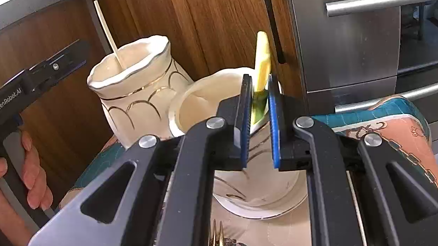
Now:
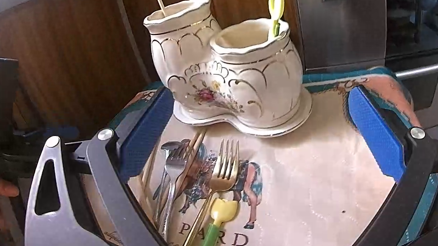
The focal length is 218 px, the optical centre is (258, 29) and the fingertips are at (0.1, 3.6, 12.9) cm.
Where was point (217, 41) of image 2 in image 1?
[178, 113]
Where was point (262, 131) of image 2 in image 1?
[251, 213]
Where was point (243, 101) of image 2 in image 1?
[220, 192]
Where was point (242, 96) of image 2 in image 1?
[219, 189]
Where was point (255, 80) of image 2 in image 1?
[233, 177]
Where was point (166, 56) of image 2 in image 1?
[117, 126]
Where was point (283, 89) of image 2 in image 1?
[274, 180]
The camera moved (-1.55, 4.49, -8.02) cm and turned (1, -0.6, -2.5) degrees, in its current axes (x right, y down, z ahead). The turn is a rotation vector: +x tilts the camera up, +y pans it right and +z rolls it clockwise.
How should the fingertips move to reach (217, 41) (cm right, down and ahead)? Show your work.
Match in image 1: (178, 113)
Lens distortion: large, but it has little effect on this depth
With the camera's turn undone = (178, 113) rotated by (-1, 0.6, 2.5) degrees = (176, 114)
Disparity in y = 114 - 41 = 73 px
Pixels from centre = 114 - 29 = 85 px
Depth = (focal length × move down - pixels from centre × move ahead) / disparity = (218 × 4.49 - 85 × (-8.02)) / 73 = (978.82 - (-681.7)) / 73 = 1660.52 / 73 = 22.7 cm
Right of the camera = (x - centre x) × depth / focal length = (217 - 258) × 22.7 / 218 = -4.3 cm
Down from the camera = (y - centre y) × depth / focal length = (41 - 29) × 22.7 / 218 = 1.2 cm
Offset = (right, down, depth) - fingertips = (-4.3, 1.2, 22.7) - (0.1, 3.6, 12.9) = (-4.4, -2.4, 9.8) cm
Between the fingers? no
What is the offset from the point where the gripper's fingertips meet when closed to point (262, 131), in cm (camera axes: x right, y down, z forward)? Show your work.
Match in image 1: (251, 213)
Lens distortion: too large to triangulate
Depth by eye ≈ 20.7 cm
Right of the camera ≈ 0.5 cm
Down from the camera ≈ 10.6 cm
Offset = (right, down, depth) - fingertips = (0.5, 10.6, 20.7) - (0.1, 3.6, 12.9) = (0.4, 7.0, 7.8) cm
Between the fingers? no
